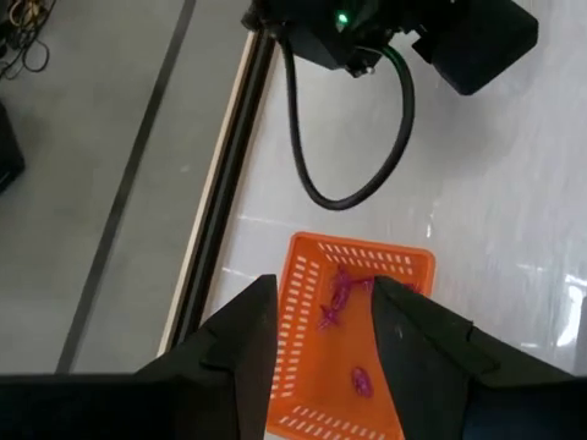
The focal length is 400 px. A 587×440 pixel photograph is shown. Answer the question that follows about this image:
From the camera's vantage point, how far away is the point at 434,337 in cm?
7.1

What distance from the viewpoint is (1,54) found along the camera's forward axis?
2488 mm

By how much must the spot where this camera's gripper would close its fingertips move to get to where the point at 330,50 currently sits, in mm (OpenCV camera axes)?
(14, -126, 138)

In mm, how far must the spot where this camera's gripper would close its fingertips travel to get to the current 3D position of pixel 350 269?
249

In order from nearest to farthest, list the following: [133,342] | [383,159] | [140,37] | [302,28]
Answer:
[302,28]
[383,159]
[133,342]
[140,37]

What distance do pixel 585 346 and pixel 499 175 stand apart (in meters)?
0.143

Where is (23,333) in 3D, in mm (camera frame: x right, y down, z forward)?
(-1184, 496, 1704)

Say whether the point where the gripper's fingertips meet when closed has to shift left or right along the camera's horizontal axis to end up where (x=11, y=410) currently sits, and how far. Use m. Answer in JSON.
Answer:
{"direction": "left", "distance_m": 0.035}

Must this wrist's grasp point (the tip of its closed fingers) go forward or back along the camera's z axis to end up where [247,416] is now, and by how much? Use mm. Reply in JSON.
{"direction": "back", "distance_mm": 41}

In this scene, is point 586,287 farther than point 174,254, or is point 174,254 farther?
point 174,254

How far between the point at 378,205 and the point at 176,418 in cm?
34.4

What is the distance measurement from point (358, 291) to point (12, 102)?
8.734ft

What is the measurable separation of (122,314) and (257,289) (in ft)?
5.264

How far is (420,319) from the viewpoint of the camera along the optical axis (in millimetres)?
78

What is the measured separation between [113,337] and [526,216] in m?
1.546

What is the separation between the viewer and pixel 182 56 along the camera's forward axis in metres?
1.817

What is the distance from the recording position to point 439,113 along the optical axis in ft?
1.214

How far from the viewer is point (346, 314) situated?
34.6cm

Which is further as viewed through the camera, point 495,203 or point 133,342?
point 133,342

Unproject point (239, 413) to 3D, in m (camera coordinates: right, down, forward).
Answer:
(-0.009, 0.031, 0.062)

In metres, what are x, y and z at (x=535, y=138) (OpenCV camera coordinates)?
(0.202, -0.068, 0.332)

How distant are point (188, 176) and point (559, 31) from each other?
139.3 centimetres

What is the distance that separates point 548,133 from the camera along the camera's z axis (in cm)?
33.0

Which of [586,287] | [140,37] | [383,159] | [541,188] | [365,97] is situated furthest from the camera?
[140,37]

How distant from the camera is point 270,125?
43.9 centimetres

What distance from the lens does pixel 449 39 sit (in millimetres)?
280

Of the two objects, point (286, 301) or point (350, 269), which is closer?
point (286, 301)
